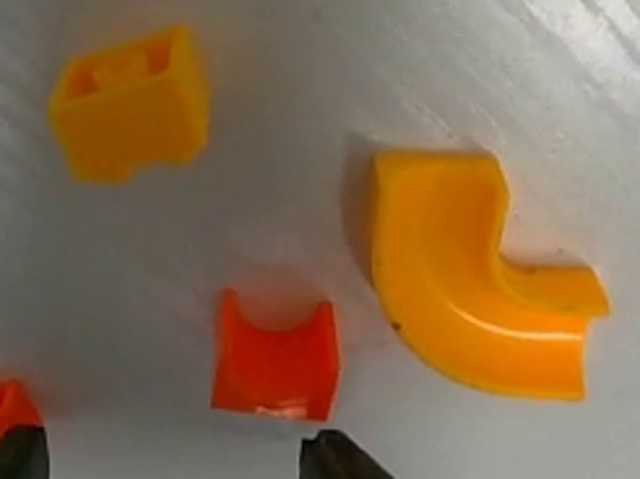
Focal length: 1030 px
- As the image shows it, is the orange lego at column 133, row 102 left or right of the orange curved brick at column 271, row 373?
a. right
b. left
- b
- Looking at this image, is the orange lego at column 133, row 102 too wide for a gripper whose fingers open to 0.04 metres?
a. Yes
b. No
- b
- Image-space vertical direction needed to move the orange curved brick at column 271, row 373 onto the orange lego at column 133, row 102: up or down?
a. up
b. down
- a
